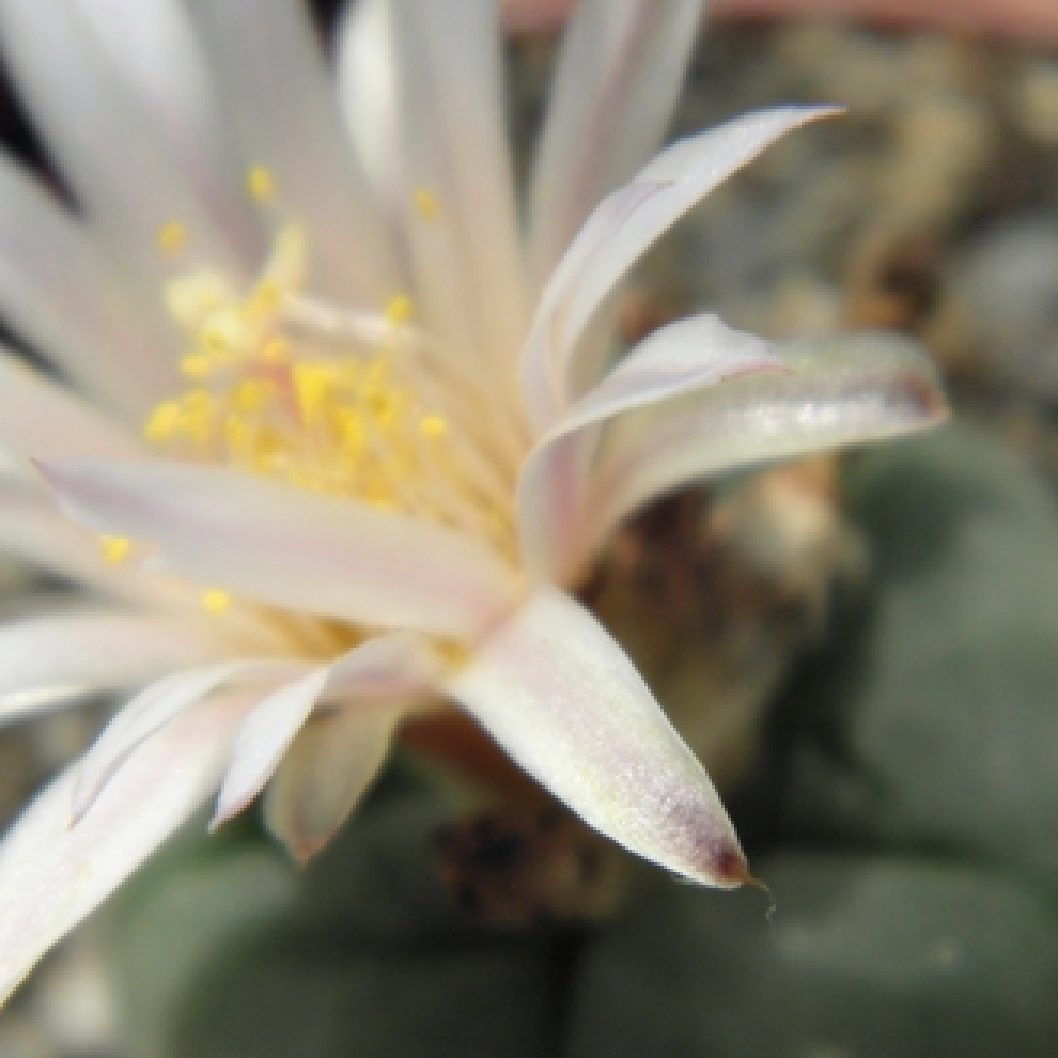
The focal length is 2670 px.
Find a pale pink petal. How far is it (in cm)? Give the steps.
Pixel: (293, 546)
Edge pixels: (49, 479), (511, 601)
Size in pixels = sqrt((511 - 49)**2 + (601 - 479)**2) = 478 px
Real size ~ 1.1 cm
Depth = focal length * real size / size in pixels = 2670 * 1.1 / 478 = 6.1 cm
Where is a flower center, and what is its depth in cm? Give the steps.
Pixel: (322, 395)
Edge pixels: (165, 296), (511, 520)
Size in pixels = sqrt((511 - 165)**2 + (520 - 296)**2) = 412 px
Real size ~ 1.1 cm
Depth = focal length * real size / size in pixels = 2670 * 1.1 / 412 = 7.1 cm
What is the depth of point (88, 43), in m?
0.070
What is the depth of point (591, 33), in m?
0.064
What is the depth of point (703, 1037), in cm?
6.9
